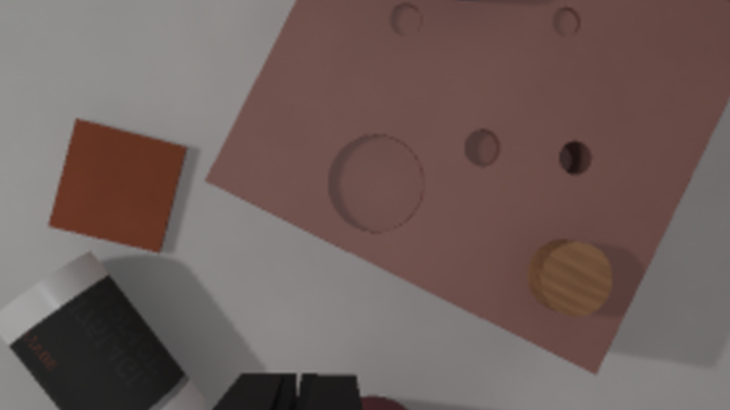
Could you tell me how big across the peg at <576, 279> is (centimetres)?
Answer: Roughly 3.3 centimetres
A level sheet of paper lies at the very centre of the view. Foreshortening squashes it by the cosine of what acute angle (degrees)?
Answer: Roughly 7°
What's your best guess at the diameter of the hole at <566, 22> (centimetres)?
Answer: Roughly 1.4 centimetres
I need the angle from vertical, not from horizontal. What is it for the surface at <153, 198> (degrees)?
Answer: Roughly 90°
